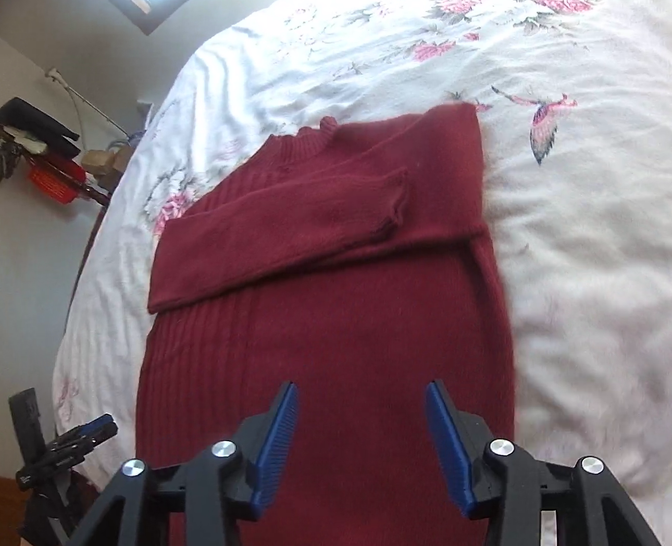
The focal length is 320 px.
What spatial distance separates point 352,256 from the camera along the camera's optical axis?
0.30 m

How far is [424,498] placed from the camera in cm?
19.2

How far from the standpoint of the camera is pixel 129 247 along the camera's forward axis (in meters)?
0.60

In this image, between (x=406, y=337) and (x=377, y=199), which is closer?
(x=406, y=337)

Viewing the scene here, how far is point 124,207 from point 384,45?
2.499 feet

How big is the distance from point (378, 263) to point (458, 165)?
0.12 meters

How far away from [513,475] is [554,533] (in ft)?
0.65

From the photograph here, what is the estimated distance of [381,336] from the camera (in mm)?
257

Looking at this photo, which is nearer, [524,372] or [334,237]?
[524,372]

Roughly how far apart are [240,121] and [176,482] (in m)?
0.70

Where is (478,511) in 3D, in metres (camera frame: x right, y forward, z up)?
(0.033, 0.055, -0.056)

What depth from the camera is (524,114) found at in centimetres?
27.4

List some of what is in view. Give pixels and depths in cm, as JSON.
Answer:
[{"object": "ribbed cuff", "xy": [396, 200], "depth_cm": 28.9}, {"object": "dark red ribbed sweater", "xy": [331, 325], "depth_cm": 28.5}]

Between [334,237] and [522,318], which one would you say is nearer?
[522,318]

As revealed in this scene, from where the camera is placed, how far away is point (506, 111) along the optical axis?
28.9cm

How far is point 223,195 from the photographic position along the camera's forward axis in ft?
1.56

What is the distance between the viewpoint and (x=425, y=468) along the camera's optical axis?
0.20 metres

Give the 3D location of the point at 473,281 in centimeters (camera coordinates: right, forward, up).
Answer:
(10.7, 23.4, -0.5)
